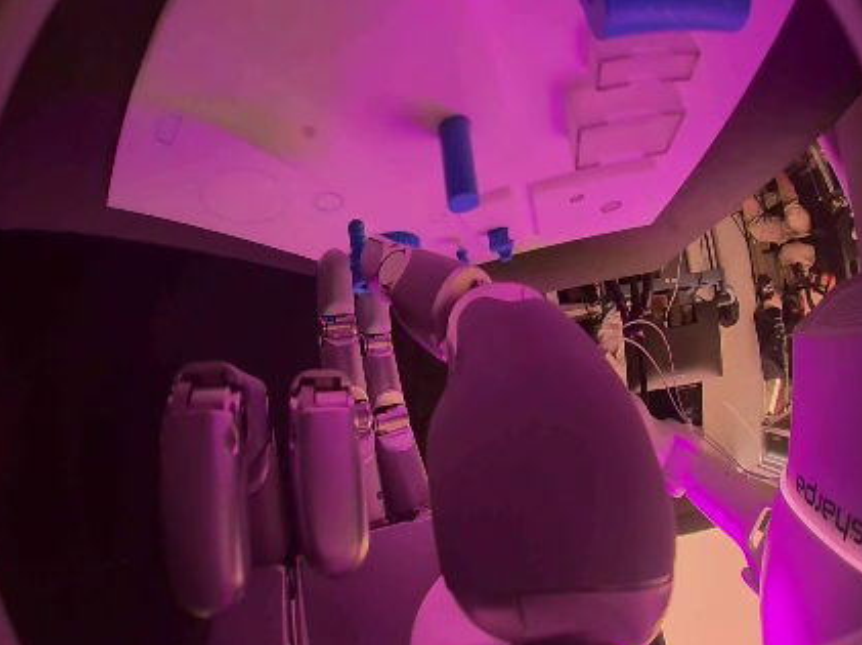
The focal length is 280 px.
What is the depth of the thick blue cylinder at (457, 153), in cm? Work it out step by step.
True size ≈ 4.3 cm
Endpoints: (453, 118), (464, 211)
Size in the image = √((464 − 453)² + (211 − 118)²) = 94 px
Depth = focal length × true size / size in the image = 280 × 4.3 / 94 = 12.8 cm
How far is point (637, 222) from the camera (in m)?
0.286
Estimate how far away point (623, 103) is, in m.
0.102
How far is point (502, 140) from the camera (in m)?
0.152
